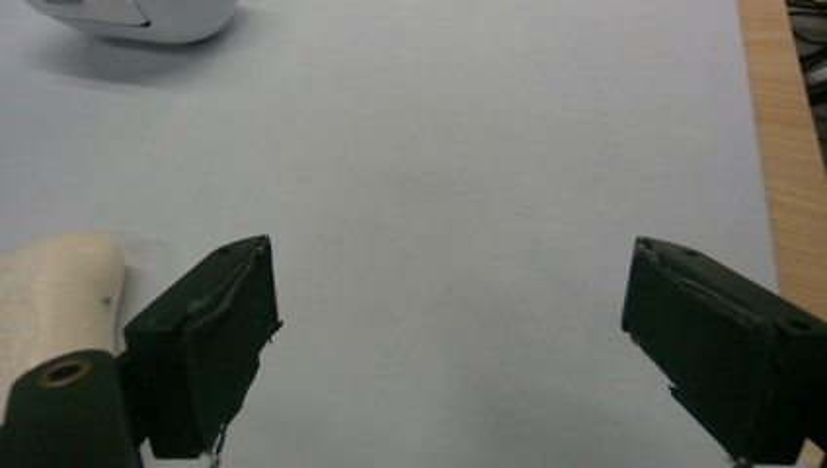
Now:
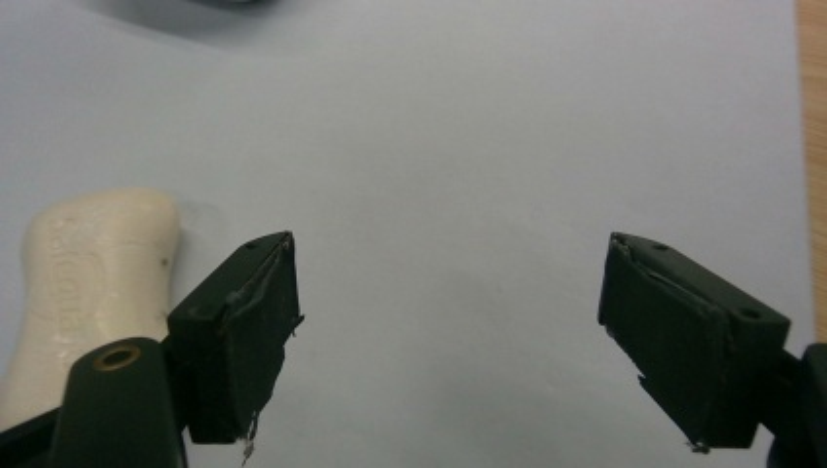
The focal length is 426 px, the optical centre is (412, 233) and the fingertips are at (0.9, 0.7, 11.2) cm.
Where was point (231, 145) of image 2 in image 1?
[180, 180]
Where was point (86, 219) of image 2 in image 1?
[21, 267]
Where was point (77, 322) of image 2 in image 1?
[7, 370]
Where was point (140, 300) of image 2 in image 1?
[77, 341]
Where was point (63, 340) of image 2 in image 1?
out of view
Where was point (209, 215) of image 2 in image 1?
[158, 250]
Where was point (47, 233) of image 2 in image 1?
out of view
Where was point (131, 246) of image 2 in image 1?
[68, 289]
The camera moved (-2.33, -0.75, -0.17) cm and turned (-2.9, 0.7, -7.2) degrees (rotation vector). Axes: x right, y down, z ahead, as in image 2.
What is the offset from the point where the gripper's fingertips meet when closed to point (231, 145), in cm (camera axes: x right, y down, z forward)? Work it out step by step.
Match in image 1: (180, 180)
Lens distortion: small
Without the rotation = (180, 180) rotated by (2.9, -0.7, 7.2) degrees = (181, 128)
Shift in x = 181 − 231 = -50 px
Pixels from centre = 181 − 412 = -231 px
Depth = (focal length × move right − pixels from centre × move ahead) / shift = (426 × (-2.33) − (-231) × (-0.17)) / (-50) = (-992.58 − 39.27) / (-50) = -1031.85 / (-50) = 20.6 cm
Right of the camera = (x − centre x) × depth / focal length = (231 − 412) × 20.6 / 426 = -8.8 cm
Down from the camera = (y − centre y) × depth / focal length = (145 − 233) × 20.6 / 426 = -4.3 cm
Offset = (right, down, depth) − fingertips = (-8.8, -4.3, 20.6) − (0.9, 0.7, 11.2) = (-9.7, -5.0, 9.4) cm
Is that point where the fingertips would close? no
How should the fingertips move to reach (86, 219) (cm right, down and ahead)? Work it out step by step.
Match in image 1: (21, 267)
Lens distortion: small
Without the rotation = (21, 267) rotated by (2.9, -0.7, 7.2) degrees = (11, 196)
Shift in x = 11 − 86 = -75 px
Pixels from centre = 11 − 412 = -401 px
Depth = (focal length × move right − pixels from centre × move ahead) / shift = (426 × (-2.33) − (-401) × (-0.17)) / (-75) = (-992.58 − 68.17) / (-75) = -1060.75 / (-75) = 14.1 cm
Right of the camera = (x − centre x) × depth / focal length = (86 − 412) × 14.1 / 426 = -10.8 cm
Down from the camera = (y − centre y) × depth / focal length = (219 − 233) × 14.1 / 426 = -0.5 cm
Offset = (right, down, depth) − fingertips = (-10.8, -0.5, 14.1) − (0.9, 0.7, 11.2) = (-11.7, -1.2, 2.9) cm
Is that point where the fingertips would close? no
